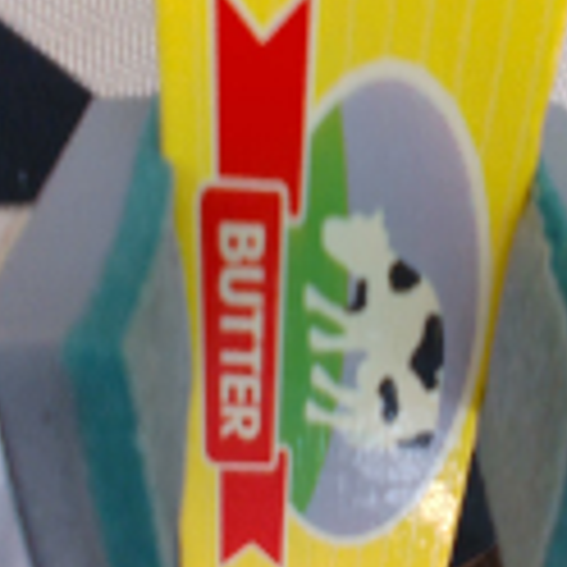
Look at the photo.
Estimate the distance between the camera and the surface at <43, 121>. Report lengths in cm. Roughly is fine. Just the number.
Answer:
18
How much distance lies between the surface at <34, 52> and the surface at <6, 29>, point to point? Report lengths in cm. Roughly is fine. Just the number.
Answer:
1
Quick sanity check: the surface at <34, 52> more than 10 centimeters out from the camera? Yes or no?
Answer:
Yes
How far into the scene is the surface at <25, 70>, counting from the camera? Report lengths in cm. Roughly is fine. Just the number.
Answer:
18
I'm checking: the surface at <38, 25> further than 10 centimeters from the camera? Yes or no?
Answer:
Yes
